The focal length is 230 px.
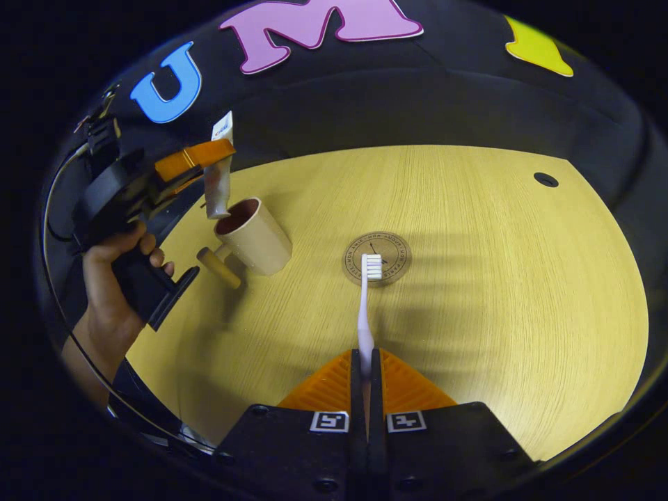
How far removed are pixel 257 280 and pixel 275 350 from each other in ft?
0.425

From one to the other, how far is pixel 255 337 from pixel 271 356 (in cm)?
3.9

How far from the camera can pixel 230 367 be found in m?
0.237

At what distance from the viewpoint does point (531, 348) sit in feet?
0.466

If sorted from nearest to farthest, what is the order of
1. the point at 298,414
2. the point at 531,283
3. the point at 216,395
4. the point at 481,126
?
1. the point at 298,414
2. the point at 531,283
3. the point at 216,395
4. the point at 481,126

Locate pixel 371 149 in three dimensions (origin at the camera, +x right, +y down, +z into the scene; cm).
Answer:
(8.6, -27.7, 48.6)

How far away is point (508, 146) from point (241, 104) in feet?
2.064

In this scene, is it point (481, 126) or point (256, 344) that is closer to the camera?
point (256, 344)

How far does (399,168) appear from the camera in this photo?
1.372 feet

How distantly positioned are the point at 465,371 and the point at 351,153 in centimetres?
53.5

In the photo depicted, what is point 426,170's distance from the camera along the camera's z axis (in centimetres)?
39.2

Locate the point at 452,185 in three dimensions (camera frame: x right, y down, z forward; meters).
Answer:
(0.207, -0.134, 0.341)

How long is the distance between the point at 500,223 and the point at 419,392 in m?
0.296

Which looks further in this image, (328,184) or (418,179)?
(328,184)

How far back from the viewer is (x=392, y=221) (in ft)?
1.060

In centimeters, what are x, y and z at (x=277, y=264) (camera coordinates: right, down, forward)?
(-8.3, 2.2, 31.7)

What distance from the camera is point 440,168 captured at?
15.12 inches

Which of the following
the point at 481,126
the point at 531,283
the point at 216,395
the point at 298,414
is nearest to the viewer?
the point at 298,414

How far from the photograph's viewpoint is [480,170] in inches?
13.70

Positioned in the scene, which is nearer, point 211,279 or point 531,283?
point 531,283

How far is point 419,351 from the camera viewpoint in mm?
193

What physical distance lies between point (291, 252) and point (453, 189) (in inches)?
11.66

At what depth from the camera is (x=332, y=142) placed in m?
0.493
